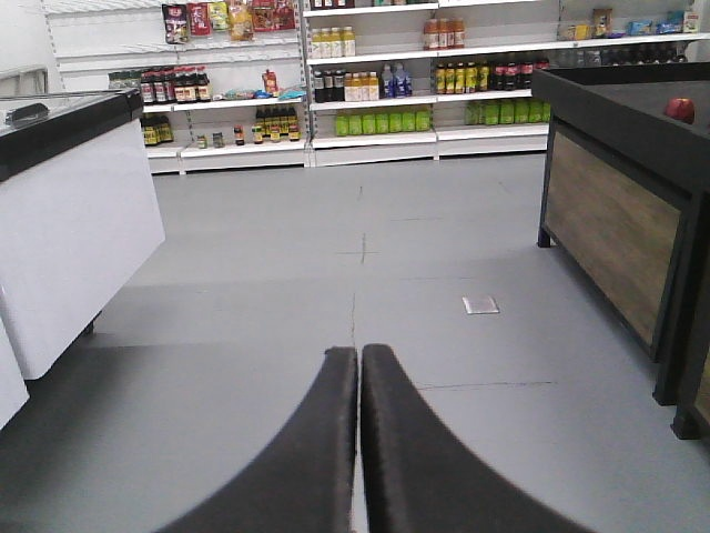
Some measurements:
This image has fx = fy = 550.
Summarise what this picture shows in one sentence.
A shop-like room with a smooth grey floor has shelves of bottles and packets along the back wall, a white counter with a black top on the left, and a dark stand with brown panels on the right, with two dark gripper fingers in the foreground.
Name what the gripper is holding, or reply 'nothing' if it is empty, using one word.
Nothing
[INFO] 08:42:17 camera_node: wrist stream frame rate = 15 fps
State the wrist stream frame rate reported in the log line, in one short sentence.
The wrist stream frame rate is 15 fps.
Who's closer to the camera, point (x=263, y=338) or the dark wood-panelled display stand at (x=621, y=211)? Answer in a sentence.
Pretty sure it's the dark wood-panelled display stand at (x=621, y=211).
How far off is point (x=263, y=338) from the dark wood-panelled display stand at (x=621, y=211)? (Unit: m) Answer in a sentence.
That's roughly 1.22 metres.
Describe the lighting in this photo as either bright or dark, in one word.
Bright
Tell me the distance from the camera to point (x=492, y=430). (Unit: m) Tell me briefly.
Close to 1.44 metres.
Could you estimate how far point (x=575, y=36) is from the camera? (Unit: m) Tell me briefly.
About 3.82 metres from the camera.
